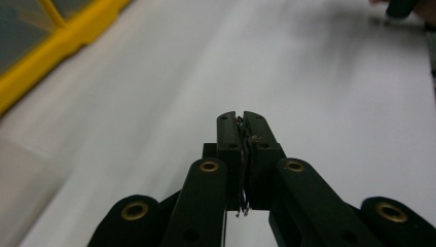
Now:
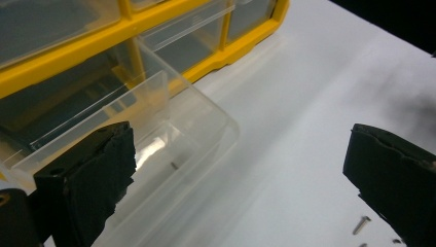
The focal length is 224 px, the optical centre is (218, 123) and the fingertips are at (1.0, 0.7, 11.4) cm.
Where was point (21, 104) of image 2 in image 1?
out of view
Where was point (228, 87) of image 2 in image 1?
[92, 71]
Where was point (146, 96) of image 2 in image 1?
out of view
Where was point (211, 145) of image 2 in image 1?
out of view
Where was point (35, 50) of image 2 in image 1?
out of view
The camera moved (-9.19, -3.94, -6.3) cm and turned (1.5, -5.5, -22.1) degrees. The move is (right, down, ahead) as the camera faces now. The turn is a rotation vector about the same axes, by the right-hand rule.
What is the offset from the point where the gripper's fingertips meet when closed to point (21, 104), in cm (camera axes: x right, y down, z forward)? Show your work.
Same point in image 1: out of view, so can't triangulate
Estimated depth ≈ 20.4 cm
Right of the camera ≈ -18.2 cm
Down from the camera ≈ -1.8 cm
From the fingertips = (right, down, depth) - fingertips = (-18.2, -1.8, 20.4) - (1.0, 0.7, 11.4) = (-19.2, -2.5, 9.0) cm
Would closing now pinch that exact spot? no
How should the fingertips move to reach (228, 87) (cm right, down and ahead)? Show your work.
Same point in image 1: (92, 71)
Lens distortion: small
Corrected for the turn = (92, 71) rotated by (-1.5, 5.5, 22.1) degrees = (145, 42)
Disparity in x = 145 - 228 = -83 px
Pixels from centre = 145 - 218 = -73 px
Depth = (focal length × move right - pixels from centre × move ahead) / disparity = (224 × (-9.19) - (-73) × (-6.3)) / (-83) = (-2058.56 - 459.9) / (-83) = -2518.46 / (-83) = 30.3 cm
Right of the camera = (x - centre x) × depth / focal length = (228 - 218) × 30.3 / 224 = 1.4 cm
Down from the camera = (y - centre y) × depth / focal length = (87 - 123) × 30.3 / 224 = -4.9 cm
From the fingertips = (right, down, depth) - fingertips = (1.4, -4.9, 30.3) - (1.0, 0.7, 11.4) = (0.4, -5.6, 18.9) cm
Would closing now pinch that exact spot? no
